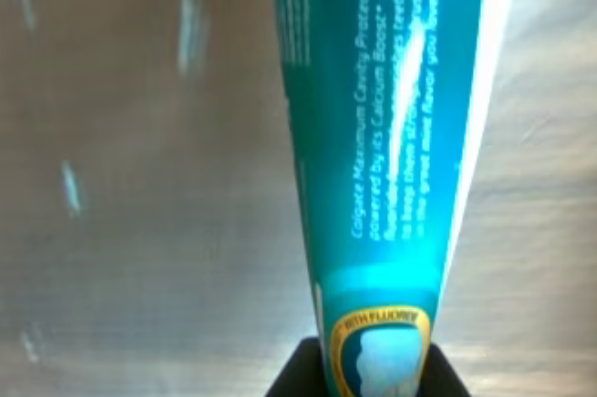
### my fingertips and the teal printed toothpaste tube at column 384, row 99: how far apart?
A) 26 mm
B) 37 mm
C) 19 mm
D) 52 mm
D

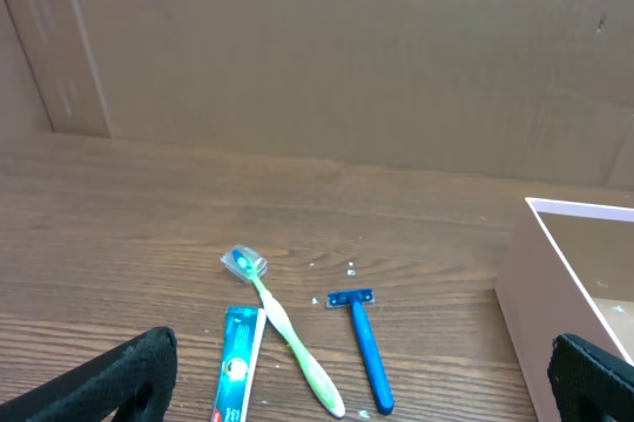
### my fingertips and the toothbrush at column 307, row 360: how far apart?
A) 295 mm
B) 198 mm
B

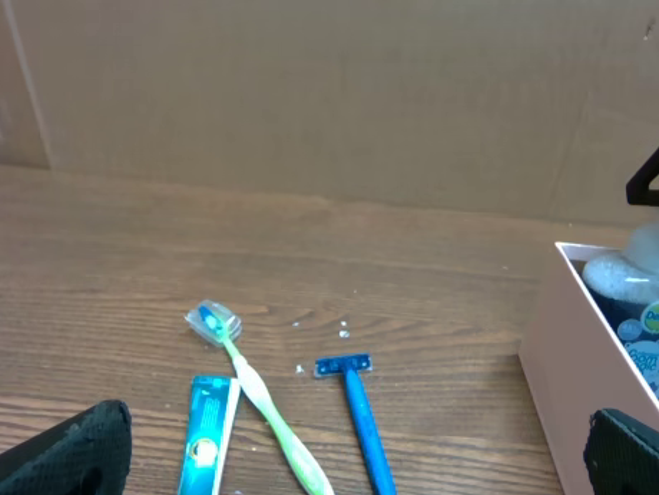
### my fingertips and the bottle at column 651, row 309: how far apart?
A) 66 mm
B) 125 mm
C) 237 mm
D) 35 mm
C

